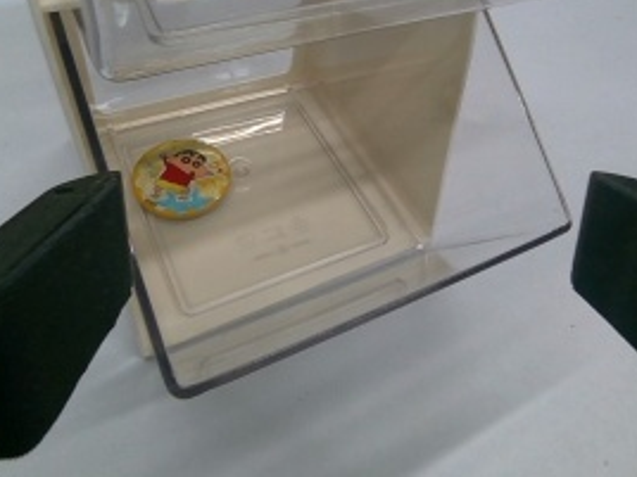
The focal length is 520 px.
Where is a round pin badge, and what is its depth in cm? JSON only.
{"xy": [184, 169], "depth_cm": 24.1}
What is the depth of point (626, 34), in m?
0.392
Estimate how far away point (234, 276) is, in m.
0.217
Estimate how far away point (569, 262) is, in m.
0.248
